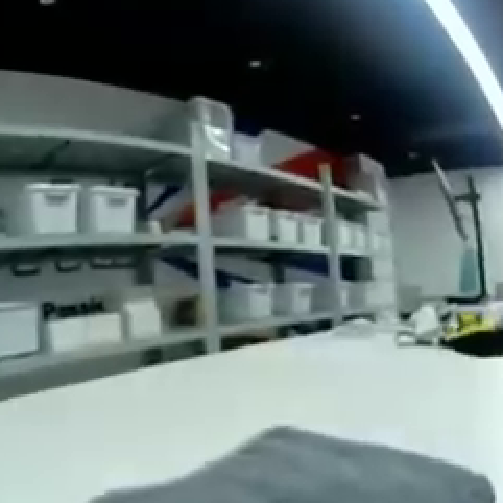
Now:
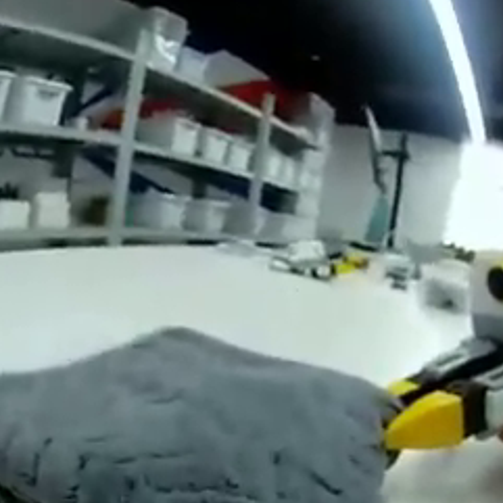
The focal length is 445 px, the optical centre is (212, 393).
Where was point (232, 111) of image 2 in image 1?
[293, 188]
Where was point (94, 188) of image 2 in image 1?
[180, 290]
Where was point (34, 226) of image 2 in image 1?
[128, 337]
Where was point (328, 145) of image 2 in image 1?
[388, 202]
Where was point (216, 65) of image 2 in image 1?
[267, 145]
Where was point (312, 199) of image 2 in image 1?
[386, 260]
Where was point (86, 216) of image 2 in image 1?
[176, 318]
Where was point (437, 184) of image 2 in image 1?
[499, 216]
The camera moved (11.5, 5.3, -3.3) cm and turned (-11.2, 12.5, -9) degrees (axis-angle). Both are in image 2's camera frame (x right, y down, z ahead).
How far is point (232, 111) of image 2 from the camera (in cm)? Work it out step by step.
Match in image 1: (293, 188)
Lens distortion: too large to triangulate
Depth ~ 304.7 cm
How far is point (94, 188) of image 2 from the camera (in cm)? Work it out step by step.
Match in image 1: (180, 290)
Lens distortion: too large to triangulate
Depth ~ 283.8 cm
